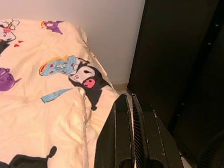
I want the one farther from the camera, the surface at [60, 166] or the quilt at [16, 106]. Of the surface at [60, 166] and the quilt at [16, 106], the more remote from the camera is the quilt at [16, 106].
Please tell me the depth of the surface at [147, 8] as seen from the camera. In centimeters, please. The surface at [147, 8] sits 103.9 centimeters from the camera.
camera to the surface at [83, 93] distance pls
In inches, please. The distance from the camera to the surface at [83, 93] is 18.9 inches.
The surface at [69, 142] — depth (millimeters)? From the viewpoint of this photo, the surface at [69, 142] is 351 millimeters away.
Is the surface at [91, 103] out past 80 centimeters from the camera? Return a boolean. False
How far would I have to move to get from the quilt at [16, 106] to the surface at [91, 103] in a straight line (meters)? In the real scene, the quilt at [16, 106] and the surface at [91, 103] are separated by 0.191 meters, point to point.
